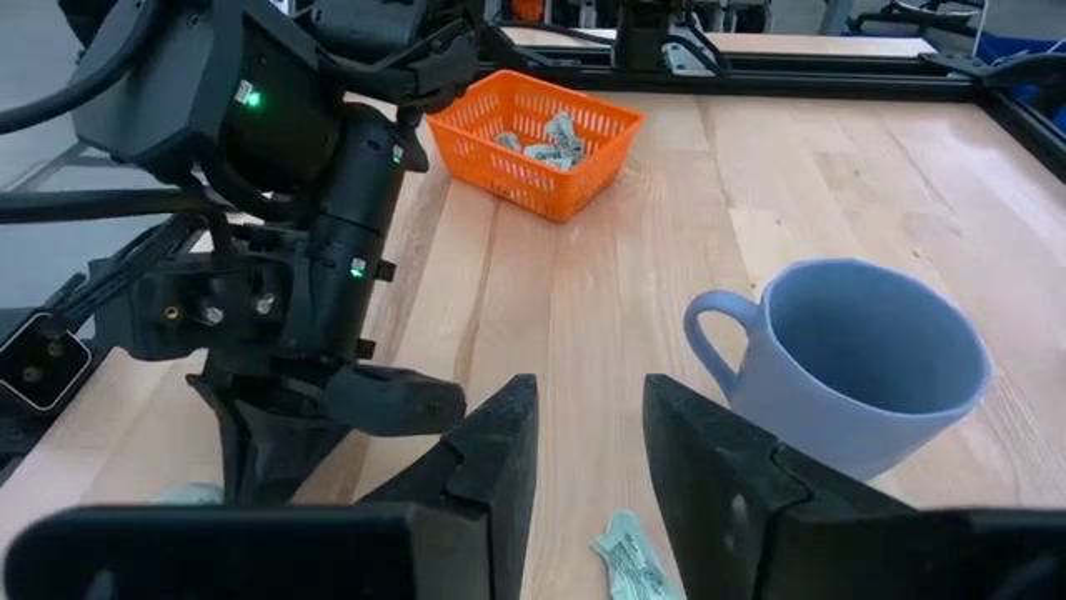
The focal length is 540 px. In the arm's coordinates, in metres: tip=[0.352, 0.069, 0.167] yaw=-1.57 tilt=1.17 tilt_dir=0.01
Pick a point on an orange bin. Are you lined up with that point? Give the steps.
Orange bin: at (512, 102)
Spot straight below the gripper: below the image
Error right in the image ≈ -0.037 m
Error up in the image ≈ 0.421 m
Image right, in the arm's axes = (cos(yaw), sin(yaw)) = (cos(-1.57), sin(-1.57)) = (0.001, -1.000)
Image up, in the arm's axes = (-sin(yaw), cos(yaw)) = (1.000, 0.001)
Move = error right * image right + error up * image up = -0.037 * (0.001, -1.000) + 0.421 * (1.000, 0.001) = (0.421, 0.037) m
Target = tip + move = (0.352, 0.069) + (0.421, 0.037) = (0.773, 0.106) m
Distance to move = sqrt(0.421^2 + 0.037^2) = 0.423 m
Lined up (within 0.02 m)? 0.423 >= 0.02, so no
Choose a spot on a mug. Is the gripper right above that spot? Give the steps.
Mug: at (863, 372)
Spot straight below the gripper: below the image
Error right in the image ≈ 0.149 m
Error up in the image ≈ 0.102 m
Image right, in the arm's axes = (cos(yaw), sin(yaw)) = (cos(-1.57), sin(-1.57)) = (0.001, -1.000)
Image up, in the arm's axes = (-sin(yaw), cos(yaw)) = (1.000, 0.001)
Move = error right * image right + error up * image up = 0.149 * (0.001, -1.000) + 0.102 * (1.000, 0.001) = (0.102, -0.149) m
Target = tip + move = (0.352, 0.069) + (0.102, -0.149) = (0.454, -0.080) m
Distance to move = sqrt(0.102^2 + (-0.149)^2) = 0.181 m
Lined up (within 0.02 m)? 0.181 >= 0.02, so no
